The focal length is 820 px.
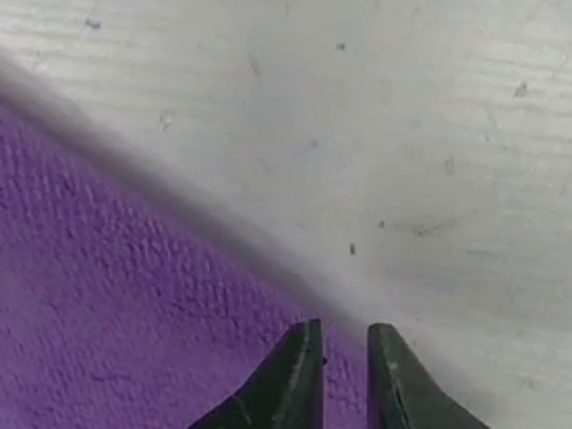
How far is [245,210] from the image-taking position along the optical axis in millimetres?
167

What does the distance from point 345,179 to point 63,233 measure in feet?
0.190

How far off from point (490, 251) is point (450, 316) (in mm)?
17

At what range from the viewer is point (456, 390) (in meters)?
0.182

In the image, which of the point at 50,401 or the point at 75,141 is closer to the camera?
the point at 75,141

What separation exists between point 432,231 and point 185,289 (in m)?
0.053

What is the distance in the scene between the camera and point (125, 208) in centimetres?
16.6

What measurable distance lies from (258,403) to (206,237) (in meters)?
0.072

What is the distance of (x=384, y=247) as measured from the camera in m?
0.168

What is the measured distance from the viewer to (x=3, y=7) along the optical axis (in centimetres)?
15.3

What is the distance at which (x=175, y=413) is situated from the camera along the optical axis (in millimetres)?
188

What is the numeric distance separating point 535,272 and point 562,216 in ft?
0.045

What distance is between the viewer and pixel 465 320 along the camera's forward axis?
0.174 meters

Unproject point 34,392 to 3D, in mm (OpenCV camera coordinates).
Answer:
(-57, 40, 188)

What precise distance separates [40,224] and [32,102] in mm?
25

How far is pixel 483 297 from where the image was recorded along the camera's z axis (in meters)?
0.171

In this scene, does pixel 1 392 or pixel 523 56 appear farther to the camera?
pixel 1 392

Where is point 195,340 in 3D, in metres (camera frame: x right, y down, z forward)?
(-0.019, 0.028, 0.178)

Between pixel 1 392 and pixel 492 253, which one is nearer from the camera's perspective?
pixel 492 253

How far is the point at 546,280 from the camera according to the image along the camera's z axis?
0.551ft

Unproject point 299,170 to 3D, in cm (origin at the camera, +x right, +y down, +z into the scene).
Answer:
(0.3, -0.8, 16.2)
